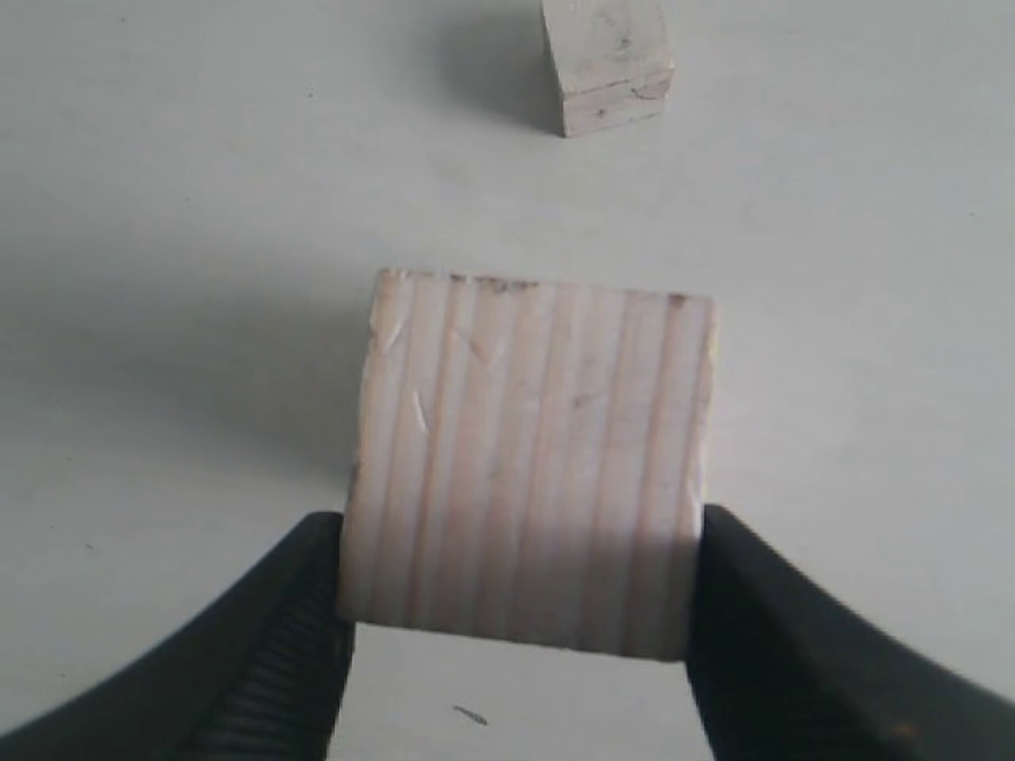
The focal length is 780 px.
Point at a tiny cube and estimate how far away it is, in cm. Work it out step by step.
Location: (606, 65)
Edges: (553, 69), (668, 48)
Size in the image = sqrt((668 - 553)^2 + (69 - 48)^2) = 117 px
Actual size: about 3.9 cm
Depth = focal length * actual size / size in the image = 780 * 3.9 / 117 = 26.0 cm
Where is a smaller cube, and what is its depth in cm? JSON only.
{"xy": [532, 478], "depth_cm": 10.2}
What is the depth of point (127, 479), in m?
0.312
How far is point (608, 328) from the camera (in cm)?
10.4
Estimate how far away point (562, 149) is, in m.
0.308
